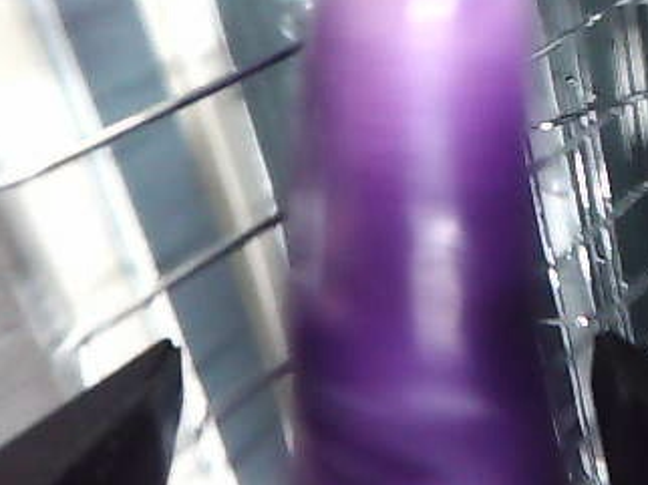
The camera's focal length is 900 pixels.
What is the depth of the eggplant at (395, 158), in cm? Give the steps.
True size ≈ 2.7 cm
Endpoints: (300, 165), (523, 149)
Size in pixels = sqrt((523 - 300)^2 + (165 - 149)^2) = 224 px
Depth = focal length * true size / size in pixels = 900 * 2.7 / 224 = 10.8 cm
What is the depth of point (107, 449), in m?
0.094
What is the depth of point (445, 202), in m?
0.101
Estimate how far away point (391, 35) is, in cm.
9.9
